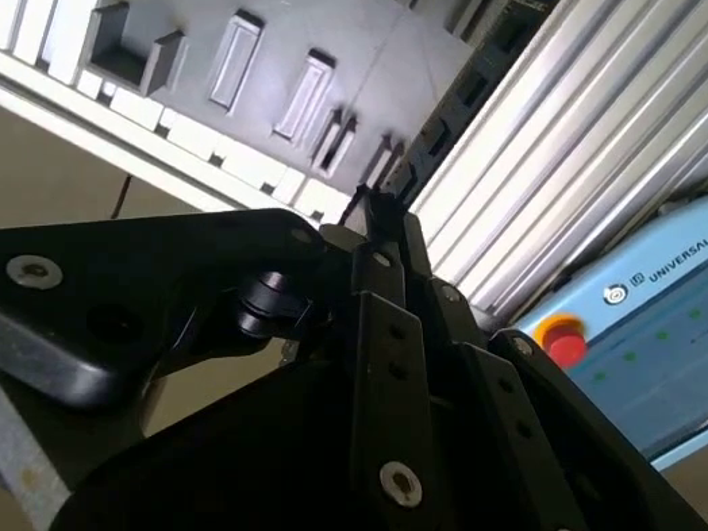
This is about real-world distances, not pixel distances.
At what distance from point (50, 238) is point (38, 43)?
0.319 m

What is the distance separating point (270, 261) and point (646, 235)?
327mm

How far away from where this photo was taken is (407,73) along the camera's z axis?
0.324 metres

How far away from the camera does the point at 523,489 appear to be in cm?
6.8

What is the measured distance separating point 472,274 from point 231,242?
1.084ft

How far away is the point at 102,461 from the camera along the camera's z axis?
64mm

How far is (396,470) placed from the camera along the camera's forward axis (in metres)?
0.065

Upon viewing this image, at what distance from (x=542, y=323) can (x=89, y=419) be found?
0.355m

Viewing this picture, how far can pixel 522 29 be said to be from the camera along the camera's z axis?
0.137 m

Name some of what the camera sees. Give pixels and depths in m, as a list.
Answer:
- ram (468, 84): 0.150 m

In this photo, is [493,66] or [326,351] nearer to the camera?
[326,351]

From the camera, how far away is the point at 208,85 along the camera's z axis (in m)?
0.326

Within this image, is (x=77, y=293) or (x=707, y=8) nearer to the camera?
(x=77, y=293)

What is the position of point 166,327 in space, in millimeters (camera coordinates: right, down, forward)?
(-27, 9, 78)

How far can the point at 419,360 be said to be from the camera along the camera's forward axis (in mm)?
89

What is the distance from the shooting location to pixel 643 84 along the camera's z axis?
33.1cm

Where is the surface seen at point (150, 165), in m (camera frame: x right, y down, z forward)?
(-0.139, -0.068, 0.365)

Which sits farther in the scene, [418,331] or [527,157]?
[527,157]
